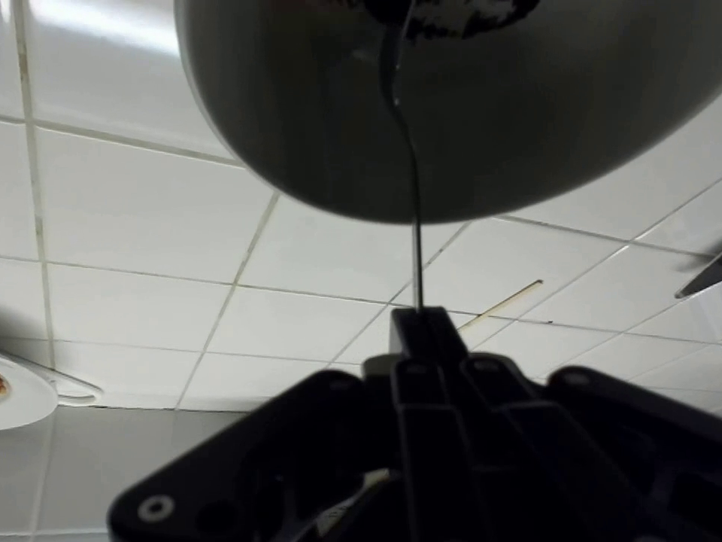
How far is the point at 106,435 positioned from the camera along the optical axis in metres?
0.522

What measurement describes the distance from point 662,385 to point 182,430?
50.5cm

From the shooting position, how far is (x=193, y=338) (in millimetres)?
416

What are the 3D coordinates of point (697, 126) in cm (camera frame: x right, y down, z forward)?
(15.4, -6.7, 26.7)

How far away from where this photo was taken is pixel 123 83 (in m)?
0.213

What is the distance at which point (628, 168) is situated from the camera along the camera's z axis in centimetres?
29.0

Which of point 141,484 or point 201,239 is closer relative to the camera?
point 141,484

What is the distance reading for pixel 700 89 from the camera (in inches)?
6.23

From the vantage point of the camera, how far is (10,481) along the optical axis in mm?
471

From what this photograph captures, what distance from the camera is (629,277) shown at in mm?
392

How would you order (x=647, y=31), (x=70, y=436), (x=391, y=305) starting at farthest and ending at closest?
(x=70, y=436)
(x=391, y=305)
(x=647, y=31)

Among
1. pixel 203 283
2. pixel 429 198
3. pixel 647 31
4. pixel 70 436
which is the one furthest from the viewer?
pixel 70 436

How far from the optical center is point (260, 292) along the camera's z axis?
0.366 m

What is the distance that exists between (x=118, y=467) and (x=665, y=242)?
0.493 meters

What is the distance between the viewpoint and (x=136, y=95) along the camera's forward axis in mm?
218

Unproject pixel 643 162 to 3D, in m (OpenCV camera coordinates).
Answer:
(0.140, -0.054, 0.287)

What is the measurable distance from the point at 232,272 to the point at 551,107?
0.213 metres

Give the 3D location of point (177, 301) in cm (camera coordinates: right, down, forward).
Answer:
(-12.4, 2.1, 36.6)

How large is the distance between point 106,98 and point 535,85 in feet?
0.545

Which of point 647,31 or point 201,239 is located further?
point 201,239

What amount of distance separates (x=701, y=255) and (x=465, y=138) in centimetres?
24.7

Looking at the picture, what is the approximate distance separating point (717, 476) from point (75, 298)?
1.156 ft

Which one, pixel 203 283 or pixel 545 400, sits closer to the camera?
pixel 545 400
